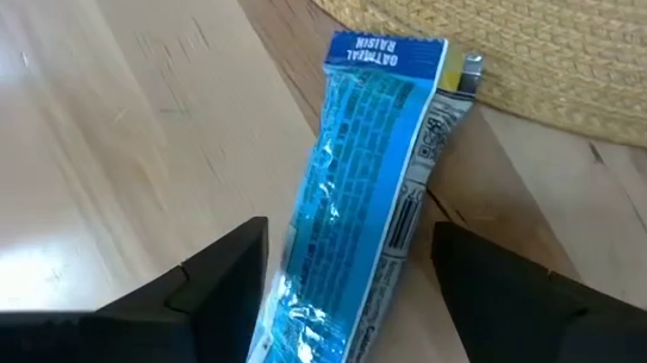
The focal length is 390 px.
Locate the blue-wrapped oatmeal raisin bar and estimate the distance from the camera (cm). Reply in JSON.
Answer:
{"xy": [365, 217], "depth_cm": 9.0}

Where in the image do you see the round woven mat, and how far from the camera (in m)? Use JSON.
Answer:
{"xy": [560, 37], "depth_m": 0.096}

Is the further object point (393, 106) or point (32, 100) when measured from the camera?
point (32, 100)

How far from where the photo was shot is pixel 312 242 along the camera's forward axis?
96 millimetres

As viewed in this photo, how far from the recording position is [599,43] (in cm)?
9.4

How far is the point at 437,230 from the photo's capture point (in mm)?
104

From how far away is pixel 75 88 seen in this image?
0.447 feet

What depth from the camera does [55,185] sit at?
140mm

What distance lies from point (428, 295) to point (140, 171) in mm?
101

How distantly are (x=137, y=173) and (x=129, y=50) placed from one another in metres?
0.04

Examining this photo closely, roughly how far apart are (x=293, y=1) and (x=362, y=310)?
9.0 centimetres

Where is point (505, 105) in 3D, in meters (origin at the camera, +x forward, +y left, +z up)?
(0.101, -0.048, 0.020)

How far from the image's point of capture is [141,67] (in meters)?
0.13

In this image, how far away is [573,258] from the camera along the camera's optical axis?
0.10 metres

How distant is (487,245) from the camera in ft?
0.28

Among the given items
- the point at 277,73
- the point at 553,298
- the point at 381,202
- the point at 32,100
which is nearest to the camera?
the point at 553,298

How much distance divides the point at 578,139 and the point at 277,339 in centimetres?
9.3

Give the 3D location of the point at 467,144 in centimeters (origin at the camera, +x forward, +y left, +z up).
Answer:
(10.5, -3.9, 1.0)
